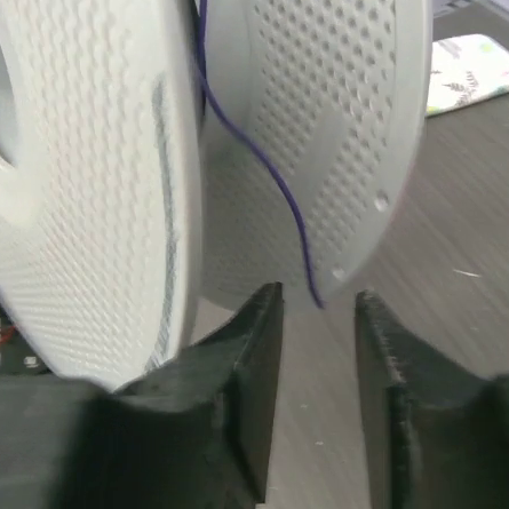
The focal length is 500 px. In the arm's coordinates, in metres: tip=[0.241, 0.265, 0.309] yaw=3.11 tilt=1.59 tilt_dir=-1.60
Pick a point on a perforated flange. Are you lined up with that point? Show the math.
Perforated flange: at (41, 46)
Where the gripper would land if lowered straight down: below the image
Offset right in the image ≈ -0.047 m
Offset up in the image ≈ 0.012 m
Image right, in the arm's axes = (cos(yaw), sin(yaw)) = (cos(3.11), sin(3.11)) = (-1.000, 0.032)
Image up, in the arm's axes = (-sin(yaw), cos(yaw)) = (-0.032, -1.000)
Move = offset right * image right + offset up * image up = -0.047 * (-1.000, 0.032) + 0.012 * (-0.032, -1.000) = (0.047, -0.014) m
Target = tip + move = (0.241, 0.265) + (0.047, -0.014) = (0.288, 0.251) m
Distance to move = sqrt(0.047^2 + (-0.014)^2) = 0.049 m
Lined up (within 0.02 m)? 0.049 >= 0.02, so no
